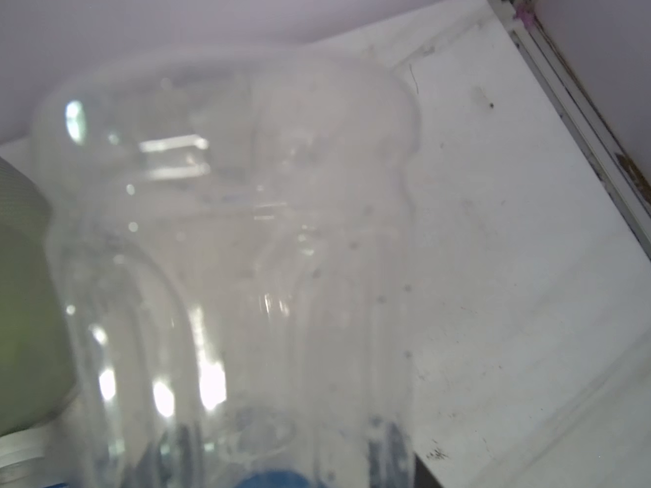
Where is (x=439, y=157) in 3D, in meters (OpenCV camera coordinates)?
(0.103, -0.076, 0.333)

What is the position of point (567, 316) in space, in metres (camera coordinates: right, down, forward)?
(0.178, 0.051, 0.279)

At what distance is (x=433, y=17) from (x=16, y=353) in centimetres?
48.9

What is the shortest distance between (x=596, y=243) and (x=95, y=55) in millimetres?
520

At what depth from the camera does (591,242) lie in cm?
29.9

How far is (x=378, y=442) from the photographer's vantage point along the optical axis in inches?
7.66

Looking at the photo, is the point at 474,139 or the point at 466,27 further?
the point at 466,27

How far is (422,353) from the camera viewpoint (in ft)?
0.89

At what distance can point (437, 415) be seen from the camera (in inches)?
10.07

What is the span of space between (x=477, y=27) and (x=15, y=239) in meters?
0.46

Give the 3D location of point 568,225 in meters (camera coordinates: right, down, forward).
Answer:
(0.194, -0.014, 0.305)

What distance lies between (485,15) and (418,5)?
0.08 metres

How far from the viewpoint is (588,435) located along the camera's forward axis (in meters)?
0.25

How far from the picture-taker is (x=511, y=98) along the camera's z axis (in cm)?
35.1

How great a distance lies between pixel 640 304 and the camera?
281 mm

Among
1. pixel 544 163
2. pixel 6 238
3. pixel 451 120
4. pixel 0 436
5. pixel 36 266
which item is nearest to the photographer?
pixel 6 238

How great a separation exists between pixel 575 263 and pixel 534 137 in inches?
4.44

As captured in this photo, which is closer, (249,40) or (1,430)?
(1,430)

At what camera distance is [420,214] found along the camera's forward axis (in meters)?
0.31

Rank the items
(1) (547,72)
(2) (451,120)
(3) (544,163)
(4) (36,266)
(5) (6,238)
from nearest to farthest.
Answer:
(5) (6,238)
(4) (36,266)
(3) (544,163)
(2) (451,120)
(1) (547,72)

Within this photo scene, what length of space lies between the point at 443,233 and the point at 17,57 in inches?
18.91

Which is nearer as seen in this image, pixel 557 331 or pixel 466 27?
pixel 557 331

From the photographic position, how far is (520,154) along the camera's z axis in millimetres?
330
